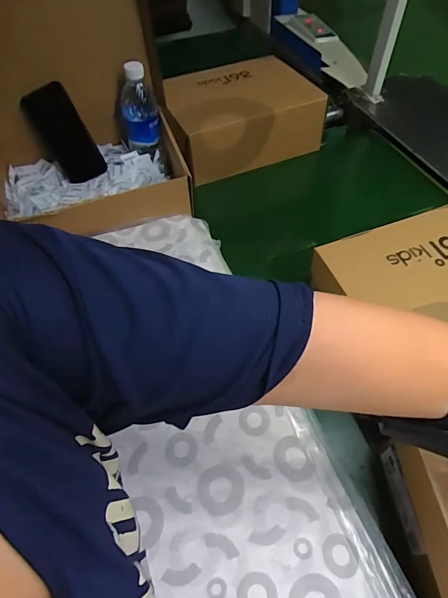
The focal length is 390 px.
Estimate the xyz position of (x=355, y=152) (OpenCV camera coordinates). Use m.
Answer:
(0.273, -0.306, 0.809)

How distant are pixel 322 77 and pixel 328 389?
0.927 metres

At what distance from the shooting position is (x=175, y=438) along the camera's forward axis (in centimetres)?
43.1

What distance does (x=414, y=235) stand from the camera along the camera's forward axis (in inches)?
20.75

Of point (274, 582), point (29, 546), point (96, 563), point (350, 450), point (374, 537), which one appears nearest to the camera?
point (29, 546)

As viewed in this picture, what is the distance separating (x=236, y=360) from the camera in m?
0.227

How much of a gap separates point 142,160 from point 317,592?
0.628 meters

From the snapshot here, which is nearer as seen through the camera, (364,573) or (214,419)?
(364,573)

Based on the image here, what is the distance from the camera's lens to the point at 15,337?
17.7 centimetres

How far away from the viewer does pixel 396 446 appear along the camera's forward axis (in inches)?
17.41

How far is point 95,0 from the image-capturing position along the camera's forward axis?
46.9cm

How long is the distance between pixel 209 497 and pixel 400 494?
0.218 metres

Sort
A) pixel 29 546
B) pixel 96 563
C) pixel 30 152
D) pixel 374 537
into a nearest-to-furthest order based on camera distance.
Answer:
pixel 29 546, pixel 96 563, pixel 374 537, pixel 30 152

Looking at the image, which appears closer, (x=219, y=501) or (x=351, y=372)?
(x=351, y=372)

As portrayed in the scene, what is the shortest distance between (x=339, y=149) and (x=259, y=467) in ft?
2.192

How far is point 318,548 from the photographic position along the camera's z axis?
1.209 feet

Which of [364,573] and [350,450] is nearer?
[364,573]

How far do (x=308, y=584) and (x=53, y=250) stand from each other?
14.28 inches

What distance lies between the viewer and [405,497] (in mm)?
430

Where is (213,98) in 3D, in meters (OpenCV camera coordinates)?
(-0.019, -0.355, 0.691)

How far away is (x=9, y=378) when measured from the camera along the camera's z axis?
0.182m

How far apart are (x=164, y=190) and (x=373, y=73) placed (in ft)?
1.924

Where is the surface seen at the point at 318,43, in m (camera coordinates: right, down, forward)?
(0.254, -0.689, 1.049)
